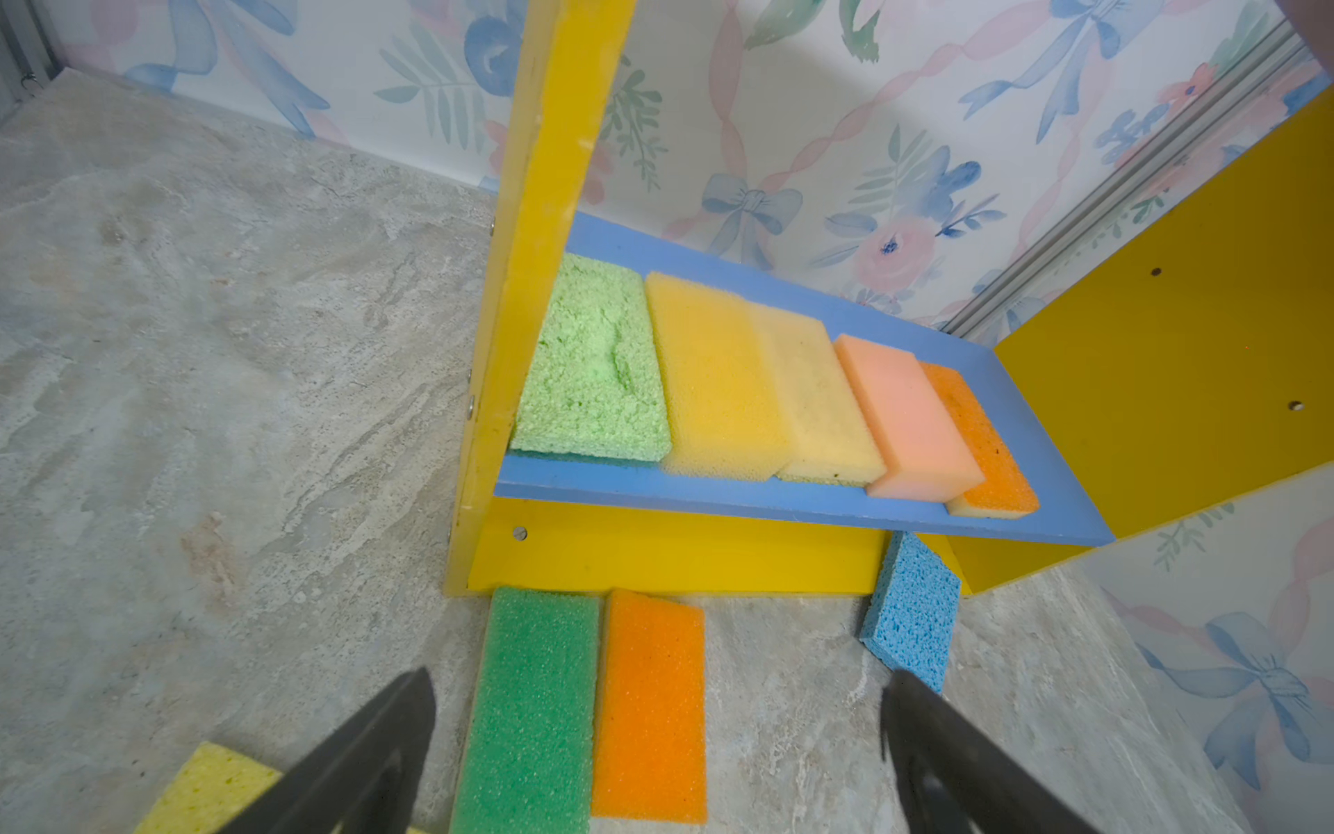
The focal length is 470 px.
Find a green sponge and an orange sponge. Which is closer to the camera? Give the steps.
Green sponge: at (590, 404), depth ~ 20.8 cm
Orange sponge: at (650, 783), depth ~ 26.5 cm
Depths: 20.8 < 26.5
Closer: green sponge
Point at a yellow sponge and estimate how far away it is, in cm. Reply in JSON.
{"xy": [836, 456], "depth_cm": 25.6}
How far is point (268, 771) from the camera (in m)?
0.211
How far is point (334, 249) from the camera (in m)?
0.396
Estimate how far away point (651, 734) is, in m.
0.278
